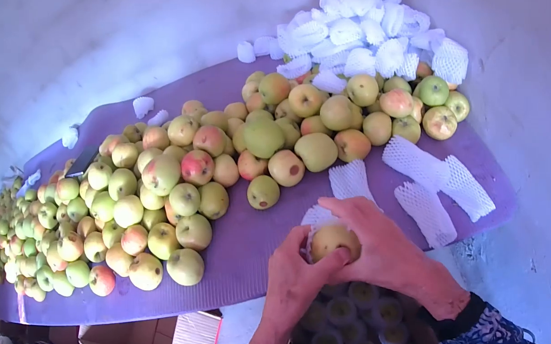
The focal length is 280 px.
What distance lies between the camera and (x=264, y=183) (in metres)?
0.475

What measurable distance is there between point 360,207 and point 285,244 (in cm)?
9.7

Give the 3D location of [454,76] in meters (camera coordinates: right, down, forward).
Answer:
(0.343, -0.206, 0.450)

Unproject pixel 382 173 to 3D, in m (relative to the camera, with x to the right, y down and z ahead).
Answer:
(0.193, 0.000, 0.479)

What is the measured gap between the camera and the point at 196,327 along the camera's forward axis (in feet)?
2.007

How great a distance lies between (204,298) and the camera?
431 mm

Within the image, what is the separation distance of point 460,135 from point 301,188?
35.4 centimetres

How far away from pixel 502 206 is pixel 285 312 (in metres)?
0.421

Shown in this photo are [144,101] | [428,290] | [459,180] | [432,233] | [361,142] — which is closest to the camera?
[428,290]

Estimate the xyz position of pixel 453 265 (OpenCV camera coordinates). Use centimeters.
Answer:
(56.6, 29.6, 72.4)

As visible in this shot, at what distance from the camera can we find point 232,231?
0.495 meters

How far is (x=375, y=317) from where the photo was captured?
628 mm

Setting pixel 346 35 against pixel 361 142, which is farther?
pixel 346 35

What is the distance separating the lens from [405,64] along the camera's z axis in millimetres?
506

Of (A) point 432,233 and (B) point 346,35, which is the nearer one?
(A) point 432,233

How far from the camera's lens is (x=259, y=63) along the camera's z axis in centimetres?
83.8

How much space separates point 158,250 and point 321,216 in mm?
303

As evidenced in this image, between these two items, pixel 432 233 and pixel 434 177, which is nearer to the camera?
pixel 432 233

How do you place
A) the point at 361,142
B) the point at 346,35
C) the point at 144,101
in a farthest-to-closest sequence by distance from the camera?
1. the point at 144,101
2. the point at 346,35
3. the point at 361,142

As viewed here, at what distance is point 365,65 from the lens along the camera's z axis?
0.533 meters

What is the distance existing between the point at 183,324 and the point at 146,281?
23.4 centimetres

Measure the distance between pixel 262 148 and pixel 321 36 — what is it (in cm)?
32.3

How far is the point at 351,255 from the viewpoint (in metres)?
0.304
